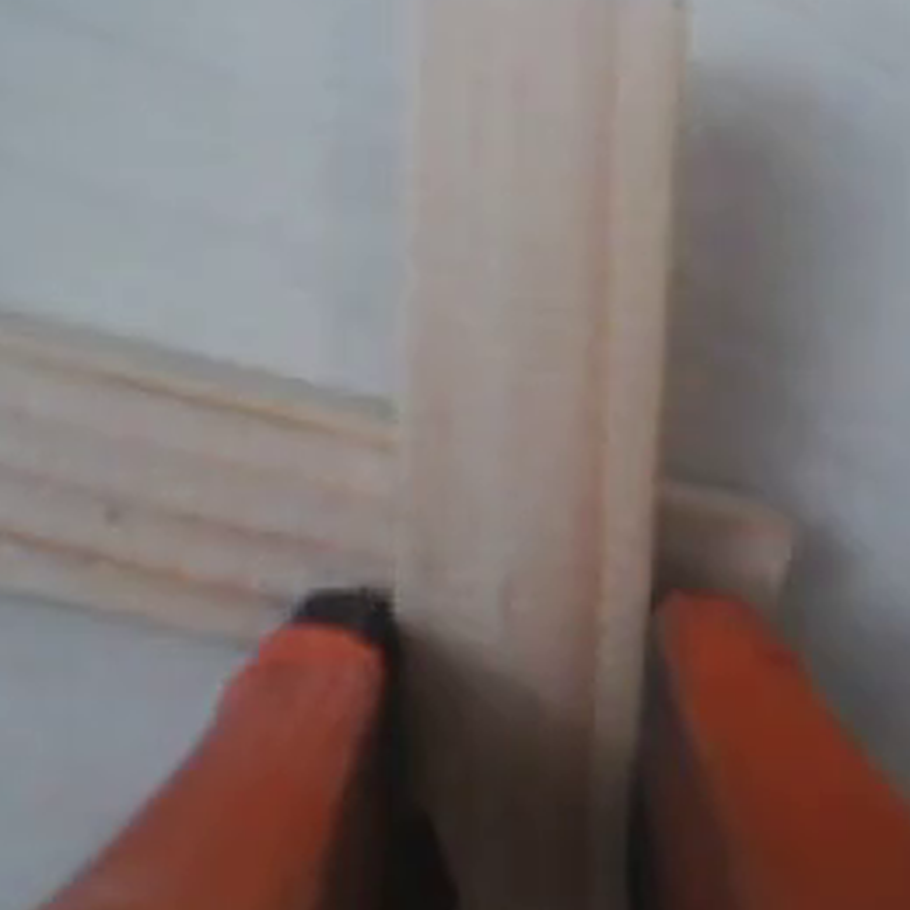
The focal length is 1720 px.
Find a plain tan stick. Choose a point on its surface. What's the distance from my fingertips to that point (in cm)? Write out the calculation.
Where the fingertips would meet: pixel (526, 721), depth ≈ 12.0 cm
Plain tan stick: pixel (544, 92), depth ≈ 10.0 cm
Ahead = object depth - fingertip depth = 10.0 - 12.0 = -2.0 cm
Right of the fingertips ≈ 0.1 cm
Down from the fingertips ≈ -4.2 cm
Distance = sqrt(ahead^2 + right^2 + down^2) = sqrt((-2.0)^2 + 0.1^2 + (-4.2)^2) = 4.7 cm
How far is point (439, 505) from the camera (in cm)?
10.5
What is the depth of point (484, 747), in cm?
9.3
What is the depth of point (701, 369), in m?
0.131
